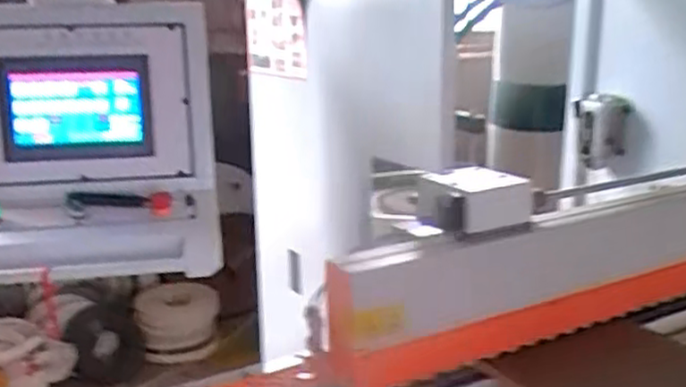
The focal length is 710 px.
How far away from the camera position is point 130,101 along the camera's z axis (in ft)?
4.294

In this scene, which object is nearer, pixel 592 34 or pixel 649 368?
pixel 649 368

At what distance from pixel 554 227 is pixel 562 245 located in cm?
3.5

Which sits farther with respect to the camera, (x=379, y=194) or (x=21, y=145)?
(x=379, y=194)

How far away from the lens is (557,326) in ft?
4.301

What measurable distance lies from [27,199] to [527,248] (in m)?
0.885

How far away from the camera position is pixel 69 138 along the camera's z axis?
1273 mm

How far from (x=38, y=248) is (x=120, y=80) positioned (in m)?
0.347

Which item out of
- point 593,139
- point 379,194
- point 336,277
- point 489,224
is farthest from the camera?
point 379,194

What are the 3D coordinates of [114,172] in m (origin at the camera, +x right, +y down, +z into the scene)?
(-0.418, -0.038, 1.299)

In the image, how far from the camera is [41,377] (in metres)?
2.628

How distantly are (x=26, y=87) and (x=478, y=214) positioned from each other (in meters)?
0.822

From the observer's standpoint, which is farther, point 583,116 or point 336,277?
point 583,116

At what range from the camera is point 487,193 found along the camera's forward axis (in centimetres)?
125.6

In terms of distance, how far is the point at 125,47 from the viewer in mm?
1283

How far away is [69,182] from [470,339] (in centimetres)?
77.9

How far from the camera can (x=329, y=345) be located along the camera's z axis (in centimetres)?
117.7

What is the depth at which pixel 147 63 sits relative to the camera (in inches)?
51.66

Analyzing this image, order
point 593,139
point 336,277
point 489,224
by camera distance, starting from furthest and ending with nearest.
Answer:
point 593,139, point 489,224, point 336,277

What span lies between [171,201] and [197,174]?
3.26 inches

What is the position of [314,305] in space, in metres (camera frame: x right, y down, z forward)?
(-0.047, 0.182, 1.158)

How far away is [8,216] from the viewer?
3.923ft

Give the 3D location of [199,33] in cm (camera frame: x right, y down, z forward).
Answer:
(-26.5, -29.5, 132.5)
